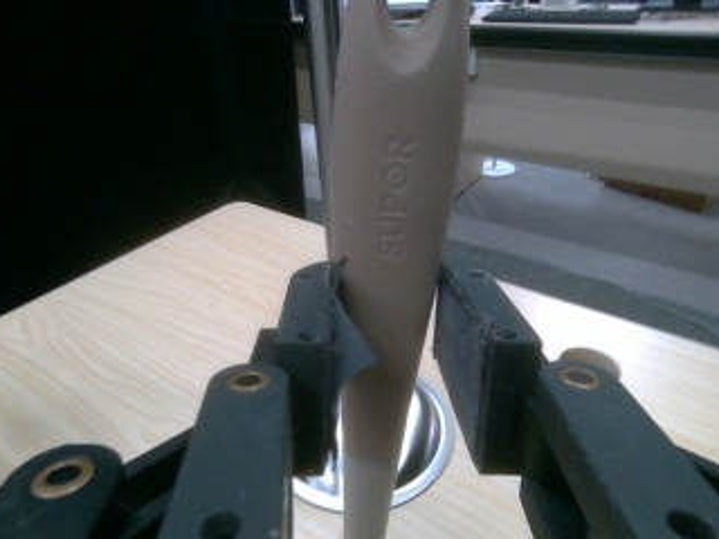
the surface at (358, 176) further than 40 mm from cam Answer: Yes
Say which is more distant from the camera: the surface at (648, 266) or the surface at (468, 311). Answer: The surface at (648, 266), it's more distant.
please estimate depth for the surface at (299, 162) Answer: About 1717 mm from the camera.
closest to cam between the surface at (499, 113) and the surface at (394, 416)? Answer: Should be the surface at (394, 416).
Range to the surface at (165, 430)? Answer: About 388 mm.
